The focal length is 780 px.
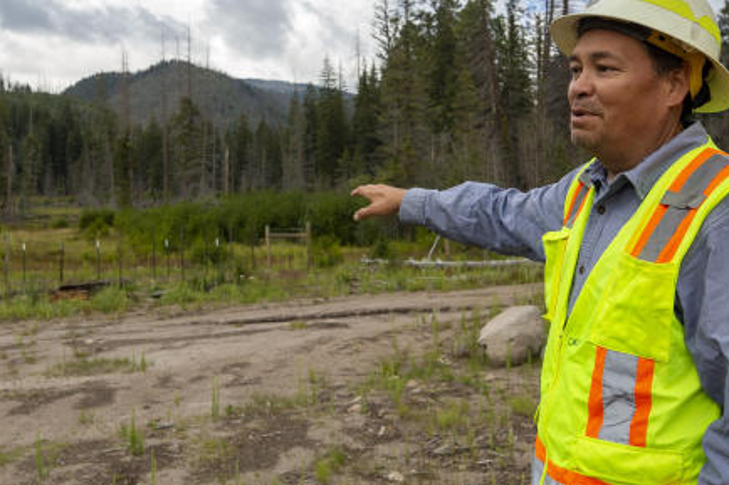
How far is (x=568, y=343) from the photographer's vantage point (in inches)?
74.5

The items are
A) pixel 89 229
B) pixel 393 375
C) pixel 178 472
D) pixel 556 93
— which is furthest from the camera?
pixel 89 229

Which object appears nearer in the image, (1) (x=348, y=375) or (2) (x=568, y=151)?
(1) (x=348, y=375)

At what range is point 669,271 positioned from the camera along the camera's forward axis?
1.64 metres

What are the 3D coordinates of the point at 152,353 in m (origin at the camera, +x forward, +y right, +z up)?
(11.60, -3.23, -1.67)

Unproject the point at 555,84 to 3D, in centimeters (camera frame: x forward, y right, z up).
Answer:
(2783, 669, 561)

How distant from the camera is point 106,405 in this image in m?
8.83

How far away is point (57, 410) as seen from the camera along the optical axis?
28.4ft

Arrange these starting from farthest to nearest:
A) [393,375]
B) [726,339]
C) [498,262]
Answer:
[498,262] > [393,375] > [726,339]

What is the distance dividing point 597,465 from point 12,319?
15833 mm

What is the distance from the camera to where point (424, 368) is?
970cm

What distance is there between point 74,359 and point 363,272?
1068cm

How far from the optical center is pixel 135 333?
539 inches

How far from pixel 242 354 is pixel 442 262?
36.1 ft

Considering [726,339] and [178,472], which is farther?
[178,472]

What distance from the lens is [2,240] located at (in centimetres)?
3865

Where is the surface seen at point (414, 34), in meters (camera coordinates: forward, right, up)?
(50.49, 3.13, 13.56)

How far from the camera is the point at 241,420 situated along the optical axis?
315 inches

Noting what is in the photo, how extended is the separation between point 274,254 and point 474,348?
1691cm

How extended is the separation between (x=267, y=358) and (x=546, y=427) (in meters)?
8.99

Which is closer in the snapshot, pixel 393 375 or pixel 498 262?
pixel 393 375

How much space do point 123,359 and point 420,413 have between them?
5.02m

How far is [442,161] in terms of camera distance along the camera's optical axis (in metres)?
34.7
